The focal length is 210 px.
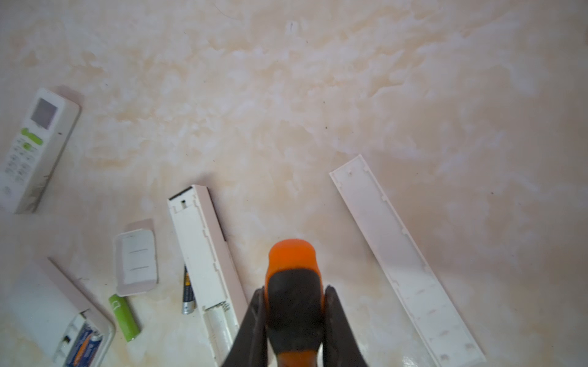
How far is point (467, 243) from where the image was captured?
0.14 metres

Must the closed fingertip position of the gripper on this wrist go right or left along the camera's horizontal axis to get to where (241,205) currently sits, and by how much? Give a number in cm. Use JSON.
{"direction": "left", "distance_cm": 4.5}

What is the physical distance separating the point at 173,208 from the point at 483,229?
23.7 cm

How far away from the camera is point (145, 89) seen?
0.23 metres

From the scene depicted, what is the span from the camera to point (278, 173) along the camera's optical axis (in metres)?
0.18

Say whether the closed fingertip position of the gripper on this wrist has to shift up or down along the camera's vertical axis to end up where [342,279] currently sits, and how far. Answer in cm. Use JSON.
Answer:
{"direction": "down", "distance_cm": 1.9}

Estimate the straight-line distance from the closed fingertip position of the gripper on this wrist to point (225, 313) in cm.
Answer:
9.2

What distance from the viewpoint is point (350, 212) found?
0.16 metres

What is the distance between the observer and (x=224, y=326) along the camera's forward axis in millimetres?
158

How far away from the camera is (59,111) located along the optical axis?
23.6 centimetres

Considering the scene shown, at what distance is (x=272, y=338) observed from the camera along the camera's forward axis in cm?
7.8

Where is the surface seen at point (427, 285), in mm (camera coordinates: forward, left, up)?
(145, -95, -67)

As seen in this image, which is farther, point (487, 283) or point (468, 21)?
point (468, 21)

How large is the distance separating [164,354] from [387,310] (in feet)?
0.65

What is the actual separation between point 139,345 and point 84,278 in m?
0.10

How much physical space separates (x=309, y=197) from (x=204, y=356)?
0.522ft

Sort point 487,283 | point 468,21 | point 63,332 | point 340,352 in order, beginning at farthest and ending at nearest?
point 63,332 → point 468,21 → point 487,283 → point 340,352

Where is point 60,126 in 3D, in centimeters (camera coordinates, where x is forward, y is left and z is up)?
(23.8, 26.9, 6.3)

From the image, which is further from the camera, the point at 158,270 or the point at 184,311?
the point at 158,270

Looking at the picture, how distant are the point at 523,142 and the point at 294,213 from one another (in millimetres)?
171

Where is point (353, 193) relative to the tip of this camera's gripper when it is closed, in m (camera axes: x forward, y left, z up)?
(0.069, -0.049, 0.043)

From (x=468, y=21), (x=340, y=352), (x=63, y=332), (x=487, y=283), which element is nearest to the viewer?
(x=340, y=352)

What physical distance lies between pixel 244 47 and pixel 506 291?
281 mm

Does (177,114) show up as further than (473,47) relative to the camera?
Yes

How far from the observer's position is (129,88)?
0.24m

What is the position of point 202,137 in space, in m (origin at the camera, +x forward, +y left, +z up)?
(0.205, 0.090, 0.044)

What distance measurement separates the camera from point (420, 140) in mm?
159
